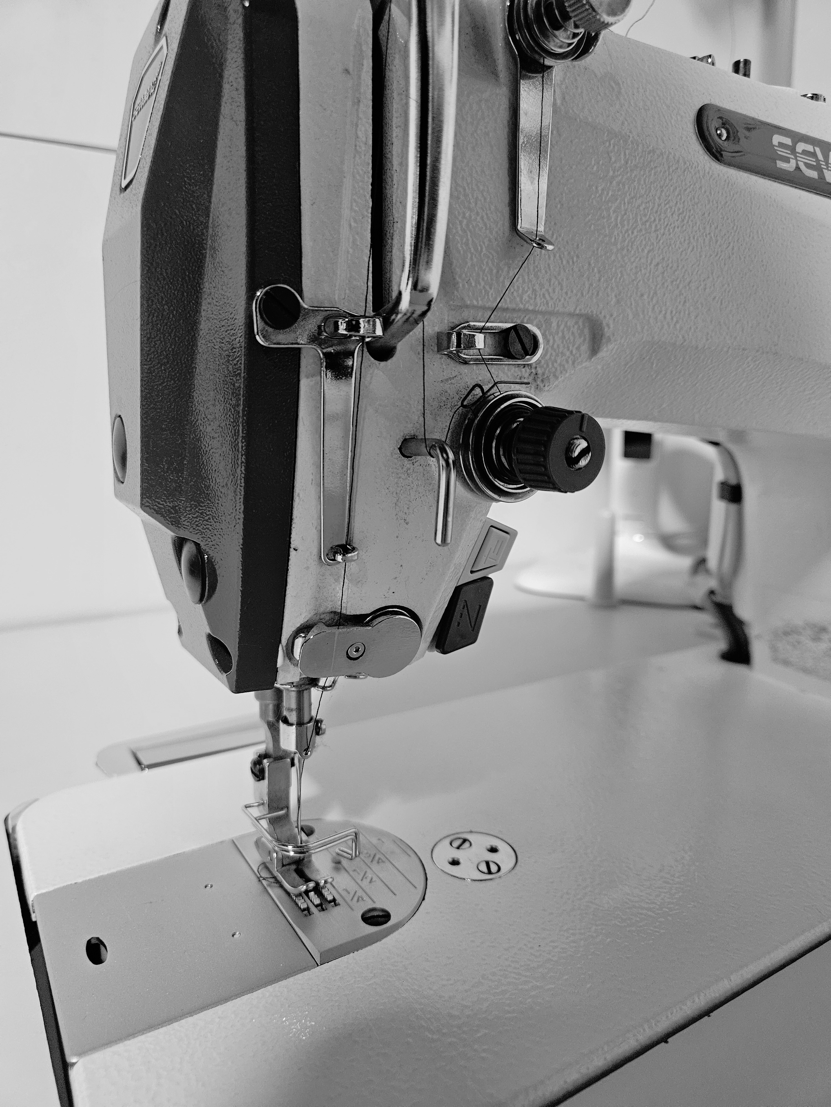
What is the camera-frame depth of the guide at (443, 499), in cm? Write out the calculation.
Edge pixels: (407, 437), (449, 543)
Real span across the line of sight ≈ 2.8 cm
Span in the image = √((449 − 407)² + (543 − 437)²) = 114 px
Focal length ≈ 740 px
Distance from the camera = focal length × real span ÷ span in the image = 740 × 2.8 ÷ 114 = 18.2 cm
